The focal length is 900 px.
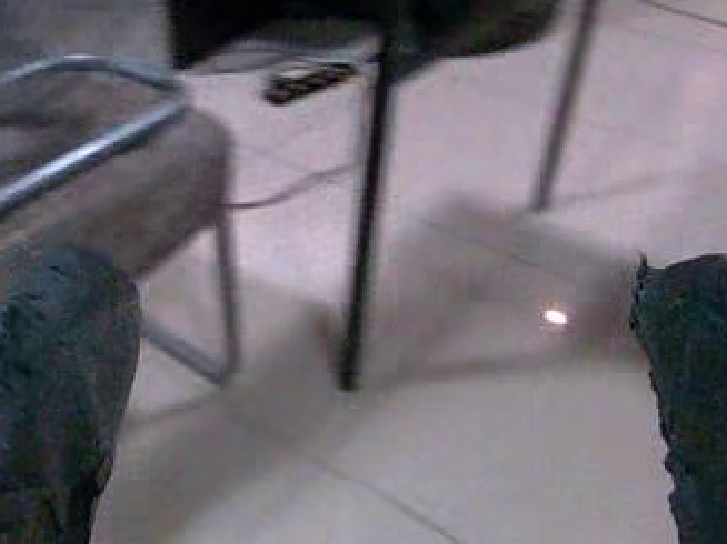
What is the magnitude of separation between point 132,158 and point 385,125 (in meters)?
0.266

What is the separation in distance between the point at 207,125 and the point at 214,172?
51mm

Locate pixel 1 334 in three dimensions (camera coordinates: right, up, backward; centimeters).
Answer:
(-3.0, -0.5, -7.3)

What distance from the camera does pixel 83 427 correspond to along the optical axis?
82 mm

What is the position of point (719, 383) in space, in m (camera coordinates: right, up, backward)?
(0.032, -0.010, -0.084)

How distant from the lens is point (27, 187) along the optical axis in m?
0.819

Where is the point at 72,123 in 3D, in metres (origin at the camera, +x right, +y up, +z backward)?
(-0.303, 0.155, -0.916)

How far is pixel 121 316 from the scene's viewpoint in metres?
0.096

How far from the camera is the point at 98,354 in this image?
0.087 metres

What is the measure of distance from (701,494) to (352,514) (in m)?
0.975

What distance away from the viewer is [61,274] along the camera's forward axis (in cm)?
8.8

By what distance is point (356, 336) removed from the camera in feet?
3.722

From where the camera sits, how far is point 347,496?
104.9 centimetres

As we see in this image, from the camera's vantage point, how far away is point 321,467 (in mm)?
1082

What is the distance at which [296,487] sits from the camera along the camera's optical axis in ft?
3.469
